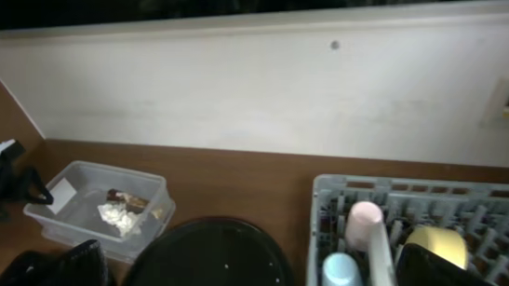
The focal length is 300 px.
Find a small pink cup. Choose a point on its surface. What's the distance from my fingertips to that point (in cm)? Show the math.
Where the fingertips would meet: at (246, 257), depth ≈ 9.5 cm
Small pink cup: at (366, 215), depth ≈ 58.3 cm
Ahead = object depth - fingertip depth = 58.3 - 9.5 = 48.8 cm
Right of the fingertips ≈ 23.1 cm
Down from the fingertips ≈ 9.9 cm
Straight-line distance = √(ahead² + right² + down²) = √(48.8² + 23.1² + 9.9²) = 54.9 cm
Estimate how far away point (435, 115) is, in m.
0.72
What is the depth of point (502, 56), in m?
0.61
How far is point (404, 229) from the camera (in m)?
0.66
